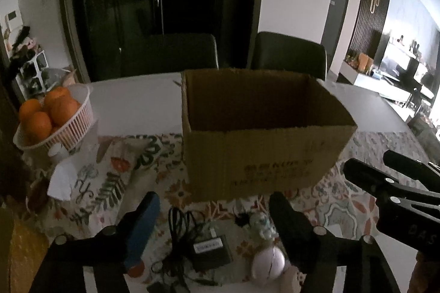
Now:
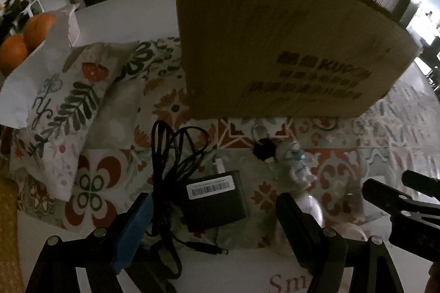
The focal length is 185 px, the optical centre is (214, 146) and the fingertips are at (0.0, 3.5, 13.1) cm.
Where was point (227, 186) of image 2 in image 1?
[218, 244]
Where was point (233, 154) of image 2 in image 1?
[221, 224]
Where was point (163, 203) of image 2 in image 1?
[180, 256]
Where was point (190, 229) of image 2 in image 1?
[196, 271]
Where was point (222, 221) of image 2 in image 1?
[216, 265]
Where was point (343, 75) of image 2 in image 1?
[292, 166]
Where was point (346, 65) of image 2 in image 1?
[291, 161]
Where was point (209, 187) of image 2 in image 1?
[207, 245]
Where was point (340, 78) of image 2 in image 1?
[290, 169]
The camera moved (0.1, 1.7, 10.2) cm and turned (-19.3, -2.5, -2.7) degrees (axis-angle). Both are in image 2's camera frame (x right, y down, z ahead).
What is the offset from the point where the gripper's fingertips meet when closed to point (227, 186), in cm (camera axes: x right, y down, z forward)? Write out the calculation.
In image 1: (218, 244)
Lens distortion: too large to triangulate
Depth by eye ≈ 14.4 cm
Right of the camera = (x − centre x) × depth ÷ focal length = (227 − 214) × 14.4 ÷ 185 = 1.0 cm
Down from the camera = (y − centre y) × depth ÷ focal length = (186 − 146) × 14.4 ÷ 185 = 3.1 cm
From the fingertips = (right, down, depth) − fingertips = (1.0, 3.1, 14.4) − (0.0, 3.5, 13.1) = (1.0, -0.4, 1.3) cm
Between the fingers? maybe
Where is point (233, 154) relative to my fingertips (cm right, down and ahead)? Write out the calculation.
In image 1: (221, 224)
Lens distortion: small
Without the rotation = (221, 224) rotated by (19.3, 2.5, 2.7) degrees = (226, 158)
Shift in x = 226 − 233 = -7 px, too small to triangulate
Depth by eye ≈ 18.5 cm
Right of the camera = (x − centre x) × depth ÷ focal length = (233 − 214) × 18.5 ÷ 185 = 1.9 cm
Down from the camera = (y − centre y) × depth ÷ focal length = (154 − 146) × 18.5 ÷ 185 = 0.8 cm
From the fingertips = (right, down, depth) − fingertips = (1.9, 0.8, 18.5) − (0.0, 3.5, 13.1) = (1.9, -2.7, 5.4) cm
Between the fingers? no
